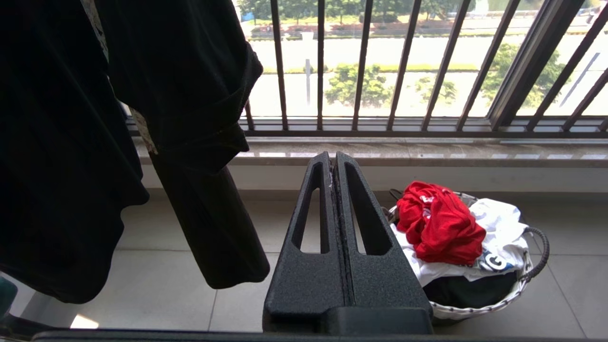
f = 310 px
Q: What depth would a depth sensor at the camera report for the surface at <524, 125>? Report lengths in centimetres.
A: 119.0
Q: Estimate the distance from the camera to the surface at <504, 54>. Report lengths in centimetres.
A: 107.1
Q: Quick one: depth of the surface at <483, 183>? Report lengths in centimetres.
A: 127.2
